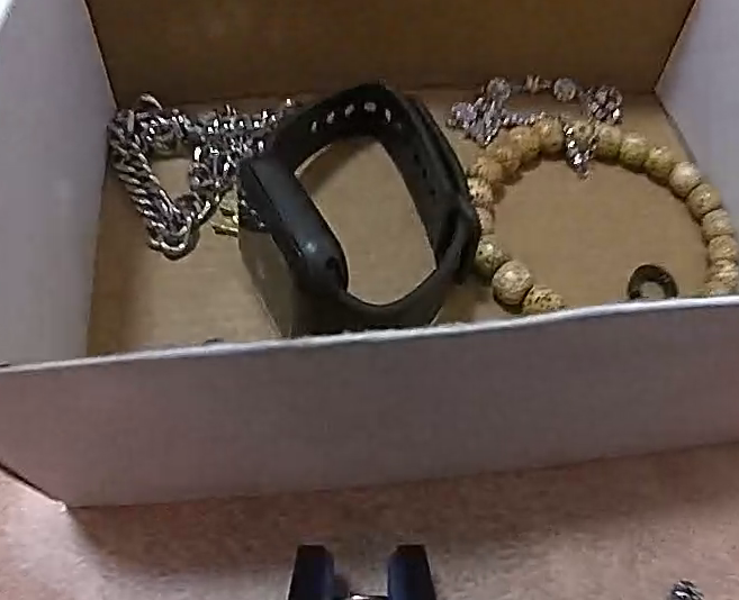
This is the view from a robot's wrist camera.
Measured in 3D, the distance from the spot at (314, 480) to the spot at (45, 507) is 6.1 centimetres.
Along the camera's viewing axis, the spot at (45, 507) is 13.3 centimetres out.
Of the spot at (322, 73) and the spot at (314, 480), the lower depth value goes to the spot at (314, 480).
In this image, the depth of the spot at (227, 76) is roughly 18.4 centimetres.
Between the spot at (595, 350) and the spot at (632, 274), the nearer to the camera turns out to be the spot at (595, 350).
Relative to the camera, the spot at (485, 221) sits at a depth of 16.5 centimetres.
